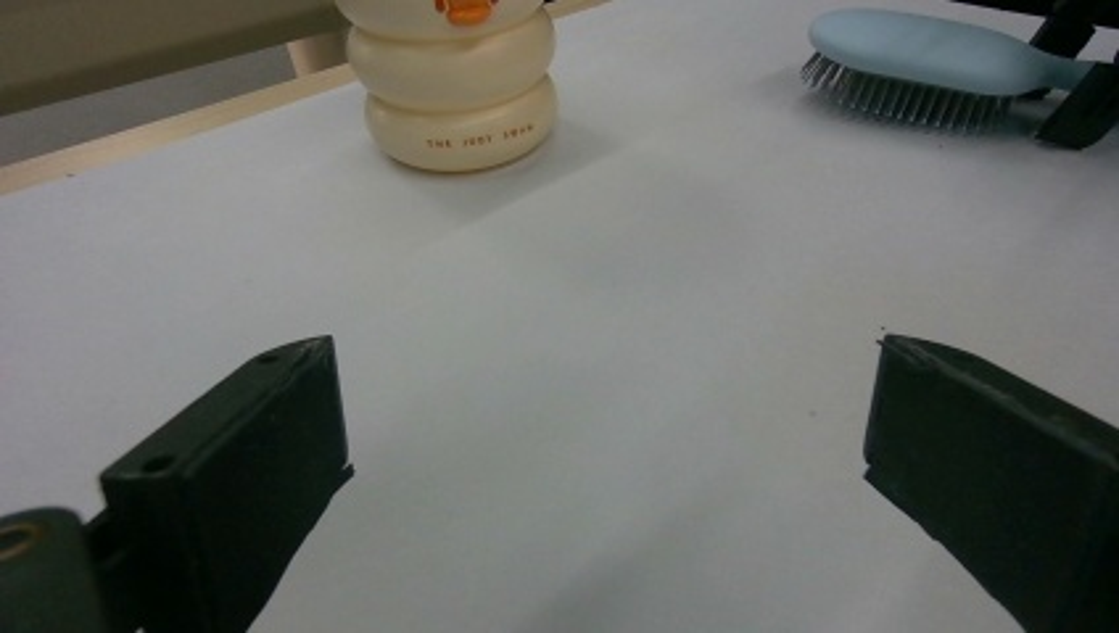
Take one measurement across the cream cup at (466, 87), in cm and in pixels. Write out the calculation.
Physical span ≈ 9.2 cm
Edges: (365, 87), (552, 87)
Apparent span = 552 − 365 = 187 px
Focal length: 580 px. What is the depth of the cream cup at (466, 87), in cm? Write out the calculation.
Distance from the camera = focal length × physical span / apparent span = 580 × 9.2 / 187 = 28.5 cm
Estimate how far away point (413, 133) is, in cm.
27.7
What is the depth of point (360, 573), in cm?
15.1
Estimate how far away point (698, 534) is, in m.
0.156
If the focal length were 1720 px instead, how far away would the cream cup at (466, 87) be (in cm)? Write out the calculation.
Distance from the camera = focal length × physical span / apparent span = 1720 × 9.2 / 187 = 84.6 cm
